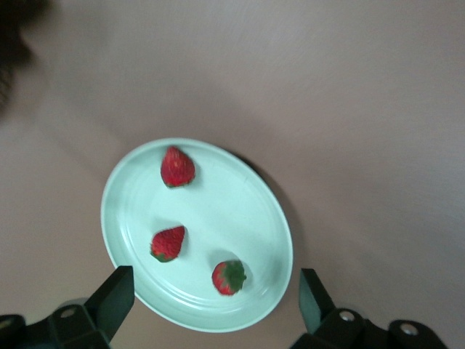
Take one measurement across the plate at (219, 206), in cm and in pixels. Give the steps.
Actual size ~ 19.8 cm
Edges: (133, 150), (261, 319)
Size in the image = sqrt((261 - 133)**2 + (319 - 150)**2) = 212 px
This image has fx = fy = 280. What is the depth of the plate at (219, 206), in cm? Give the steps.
Depth = focal length * actual size / size in the image = 280 * 19.8 / 212 = 26.2 cm
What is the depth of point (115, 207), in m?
0.295
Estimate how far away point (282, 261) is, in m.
0.251
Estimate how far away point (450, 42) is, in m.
0.188
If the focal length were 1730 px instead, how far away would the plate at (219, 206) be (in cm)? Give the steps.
Depth = focal length * actual size / size in the image = 1730 * 19.8 / 212 = 161.6 cm
